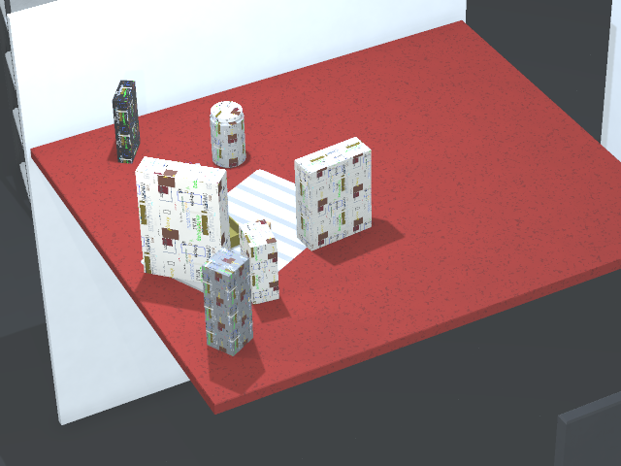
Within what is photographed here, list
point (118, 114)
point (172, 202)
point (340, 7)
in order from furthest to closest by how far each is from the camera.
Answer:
1. point (340, 7)
2. point (118, 114)
3. point (172, 202)

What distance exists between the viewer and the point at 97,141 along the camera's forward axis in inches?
198.56

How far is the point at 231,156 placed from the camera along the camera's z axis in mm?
4915

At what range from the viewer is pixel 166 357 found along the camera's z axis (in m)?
5.63

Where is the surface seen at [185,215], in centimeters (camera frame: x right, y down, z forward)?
(-27.6, -4.0, 448.2)

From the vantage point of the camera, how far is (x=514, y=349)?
19.022 ft

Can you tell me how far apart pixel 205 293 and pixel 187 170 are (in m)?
0.30

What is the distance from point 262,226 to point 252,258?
82mm

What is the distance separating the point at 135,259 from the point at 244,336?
405 mm

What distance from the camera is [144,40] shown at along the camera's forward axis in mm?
5007

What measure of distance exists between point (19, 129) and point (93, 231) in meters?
1.66

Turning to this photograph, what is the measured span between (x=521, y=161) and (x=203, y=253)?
2.897 feet

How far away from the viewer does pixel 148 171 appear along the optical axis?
4446mm

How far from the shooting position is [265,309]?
4511 millimetres

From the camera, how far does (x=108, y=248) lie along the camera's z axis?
469.9 centimetres

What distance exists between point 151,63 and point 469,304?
109.4 centimetres

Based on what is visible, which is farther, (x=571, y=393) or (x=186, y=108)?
(x=571, y=393)

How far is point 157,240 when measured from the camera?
4551mm

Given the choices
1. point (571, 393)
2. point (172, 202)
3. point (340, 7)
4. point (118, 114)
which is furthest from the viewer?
point (571, 393)

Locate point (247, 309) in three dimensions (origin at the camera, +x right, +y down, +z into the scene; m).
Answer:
(-0.135, 0.164, 4.369)

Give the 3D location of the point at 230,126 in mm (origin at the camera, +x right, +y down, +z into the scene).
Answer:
(-192, -255, 4862)

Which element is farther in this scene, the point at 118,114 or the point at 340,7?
the point at 340,7
